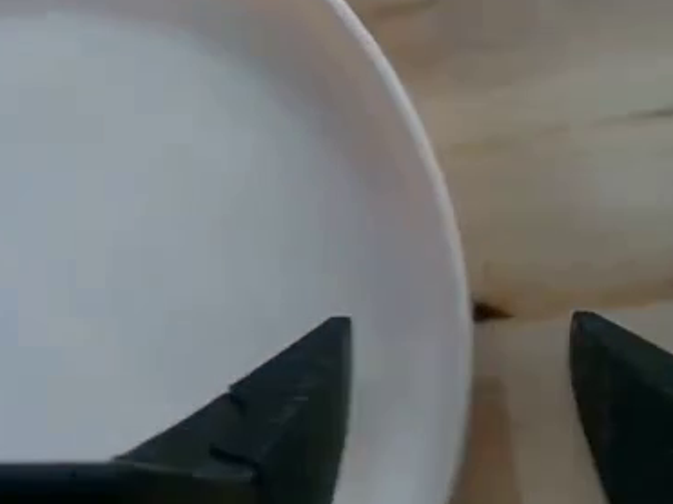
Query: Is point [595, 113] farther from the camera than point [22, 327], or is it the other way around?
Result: point [22, 327]
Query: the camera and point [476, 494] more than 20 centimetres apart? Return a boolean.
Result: false
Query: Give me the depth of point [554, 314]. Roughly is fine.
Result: 11 centimetres
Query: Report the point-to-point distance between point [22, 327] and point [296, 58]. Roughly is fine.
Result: 9 centimetres
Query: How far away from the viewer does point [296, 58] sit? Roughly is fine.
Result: 12 centimetres
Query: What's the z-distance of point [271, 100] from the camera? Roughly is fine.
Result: 12 centimetres
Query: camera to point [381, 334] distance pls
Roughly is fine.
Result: 12 centimetres
